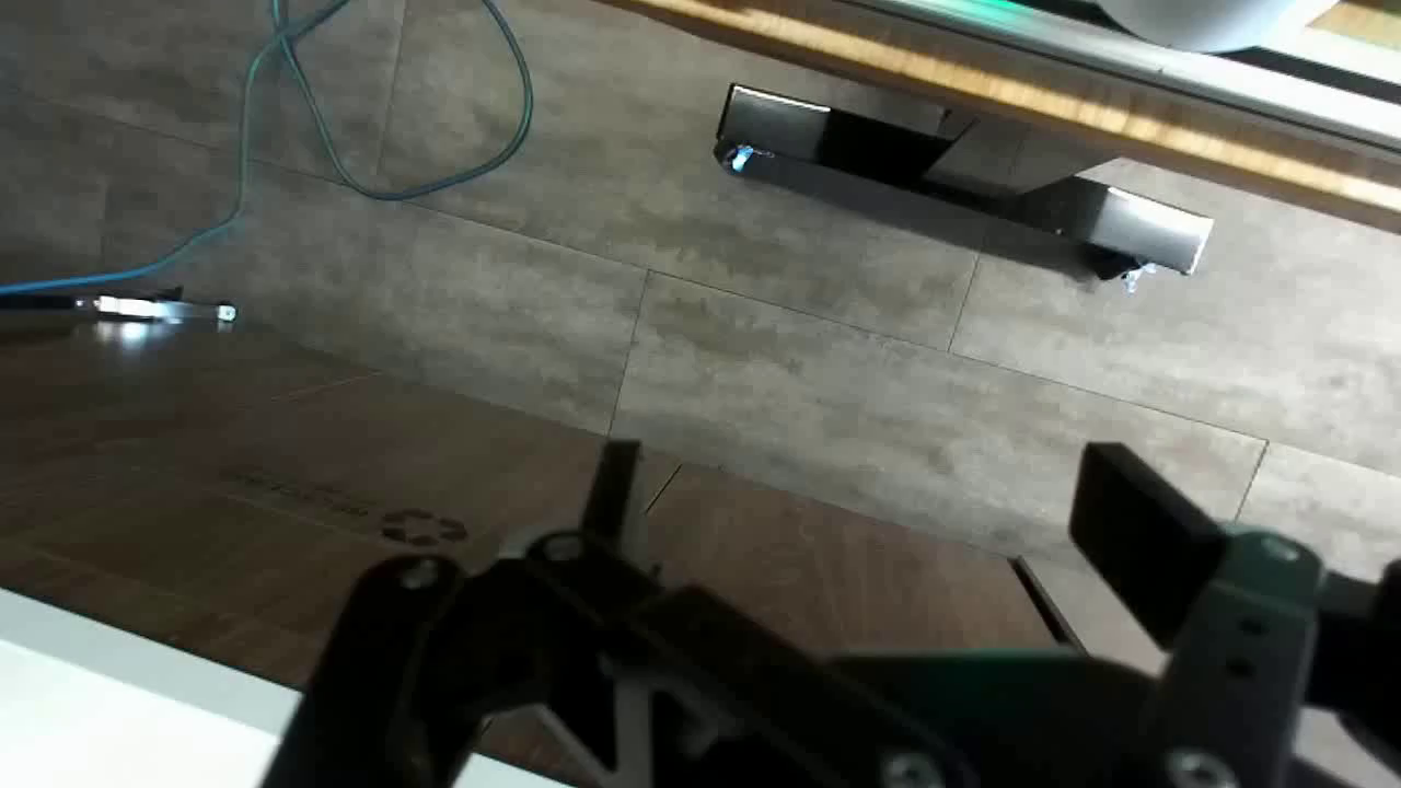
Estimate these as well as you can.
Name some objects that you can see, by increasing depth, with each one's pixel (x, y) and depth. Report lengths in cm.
brown cardboard box: [200, 489]; 70.0 cm
black metal table leg: [1126, 232]; 97.4 cm

